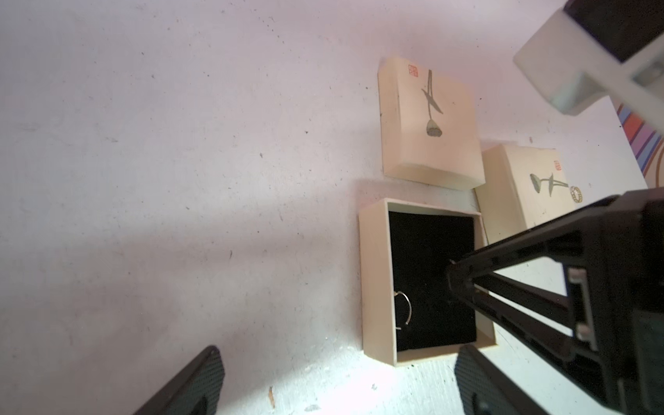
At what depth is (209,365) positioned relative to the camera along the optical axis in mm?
87

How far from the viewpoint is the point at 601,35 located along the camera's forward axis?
0.299 feet

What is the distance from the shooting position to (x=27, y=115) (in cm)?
12.1

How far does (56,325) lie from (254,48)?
171mm

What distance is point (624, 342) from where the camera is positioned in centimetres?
8.7

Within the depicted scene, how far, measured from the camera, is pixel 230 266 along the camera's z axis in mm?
140

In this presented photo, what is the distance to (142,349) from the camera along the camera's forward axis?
117 millimetres

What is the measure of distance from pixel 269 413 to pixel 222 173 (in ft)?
0.395

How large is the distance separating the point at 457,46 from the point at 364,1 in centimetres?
11.8

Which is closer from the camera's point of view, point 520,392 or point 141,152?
point 520,392

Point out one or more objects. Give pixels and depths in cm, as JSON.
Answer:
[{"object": "lotus-printed lid", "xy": [428, 124], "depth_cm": 20.2}, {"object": "closed cream box", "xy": [530, 187], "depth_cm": 21.5}]

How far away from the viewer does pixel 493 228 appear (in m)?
0.223

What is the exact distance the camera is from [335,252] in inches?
6.57

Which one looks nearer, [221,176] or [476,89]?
[221,176]

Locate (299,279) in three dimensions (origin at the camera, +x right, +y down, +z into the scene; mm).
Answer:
(-19, 40, 154)

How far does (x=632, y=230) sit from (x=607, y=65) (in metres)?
0.055

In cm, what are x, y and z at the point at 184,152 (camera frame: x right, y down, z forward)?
(-8.0, -2.8, 14.4)

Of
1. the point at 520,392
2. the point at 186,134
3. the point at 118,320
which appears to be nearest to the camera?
the point at 520,392
